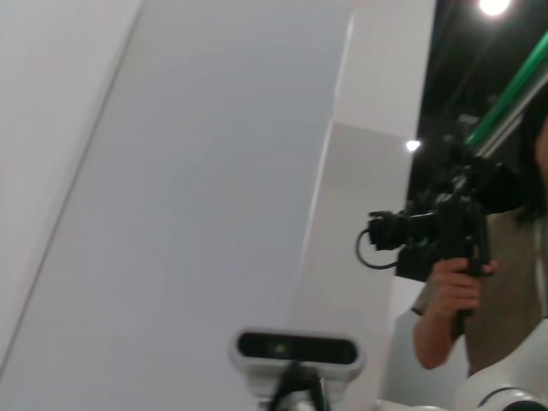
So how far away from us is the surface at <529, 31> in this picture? Close to 320.2 centimeters.
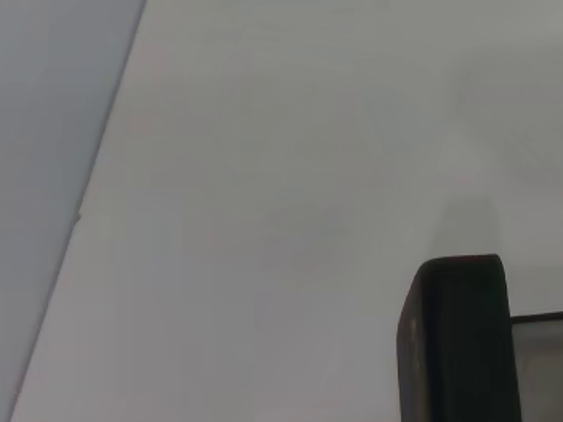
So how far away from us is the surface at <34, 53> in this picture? Close to 39.3 centimeters.
